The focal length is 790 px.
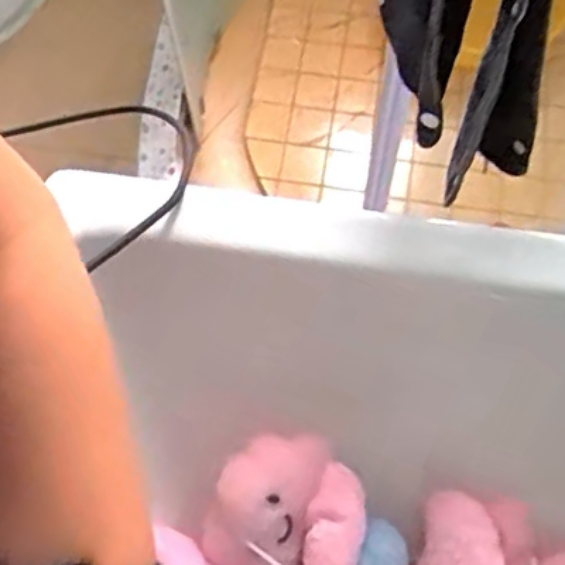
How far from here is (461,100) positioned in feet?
1.819

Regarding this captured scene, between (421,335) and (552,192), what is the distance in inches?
10.20

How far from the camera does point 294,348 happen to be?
0.439 metres

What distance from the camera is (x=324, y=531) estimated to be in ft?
1.392

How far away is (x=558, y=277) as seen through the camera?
41.3 cm

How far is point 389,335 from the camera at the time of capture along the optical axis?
0.433m

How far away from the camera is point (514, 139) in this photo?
0.573 metres

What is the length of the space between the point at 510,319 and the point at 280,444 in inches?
5.61

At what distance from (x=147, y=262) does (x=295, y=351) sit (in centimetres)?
9.4

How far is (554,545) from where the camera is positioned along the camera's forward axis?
1.480 ft

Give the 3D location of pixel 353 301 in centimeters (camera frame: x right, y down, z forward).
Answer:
(3.8, 1.0, 42.8)

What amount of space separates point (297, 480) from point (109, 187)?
0.190m

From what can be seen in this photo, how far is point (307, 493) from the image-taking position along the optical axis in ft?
1.429

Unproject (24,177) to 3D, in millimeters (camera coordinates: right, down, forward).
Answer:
(-95, -39, 291)

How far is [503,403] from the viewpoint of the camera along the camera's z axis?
0.442 meters

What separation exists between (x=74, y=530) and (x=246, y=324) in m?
0.184

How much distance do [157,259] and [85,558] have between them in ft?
0.622

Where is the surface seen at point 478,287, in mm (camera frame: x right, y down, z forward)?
(103, 3, 417)
